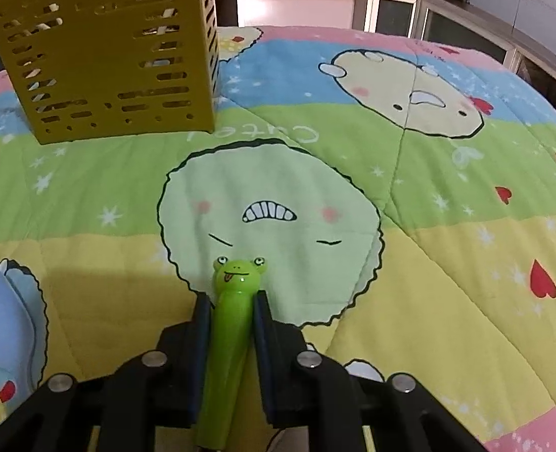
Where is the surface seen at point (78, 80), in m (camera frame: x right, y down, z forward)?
(-0.129, -0.098, 0.159)

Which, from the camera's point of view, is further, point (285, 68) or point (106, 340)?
point (285, 68)

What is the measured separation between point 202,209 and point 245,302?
5.8 cm

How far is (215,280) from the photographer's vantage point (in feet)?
0.42

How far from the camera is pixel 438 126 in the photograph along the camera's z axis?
0.21 metres

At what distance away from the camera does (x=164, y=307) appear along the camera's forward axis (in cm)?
12.2

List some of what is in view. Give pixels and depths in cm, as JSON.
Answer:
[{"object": "quilt", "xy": [456, 251], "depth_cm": 14.6}]

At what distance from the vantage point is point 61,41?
0.440 feet

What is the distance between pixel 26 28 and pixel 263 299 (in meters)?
0.22

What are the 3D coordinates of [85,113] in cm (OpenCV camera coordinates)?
(-13.4, -8.1, 17.9)

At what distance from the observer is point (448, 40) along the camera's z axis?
108.2cm

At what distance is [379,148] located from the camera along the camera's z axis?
19.2 cm

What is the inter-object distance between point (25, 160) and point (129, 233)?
13.4 centimetres

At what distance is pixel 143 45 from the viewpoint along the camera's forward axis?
15.0 centimetres

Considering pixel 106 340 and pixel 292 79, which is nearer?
pixel 106 340

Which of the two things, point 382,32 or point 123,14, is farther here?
point 382,32

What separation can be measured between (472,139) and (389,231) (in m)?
0.13

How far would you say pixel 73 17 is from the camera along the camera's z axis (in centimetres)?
12.4
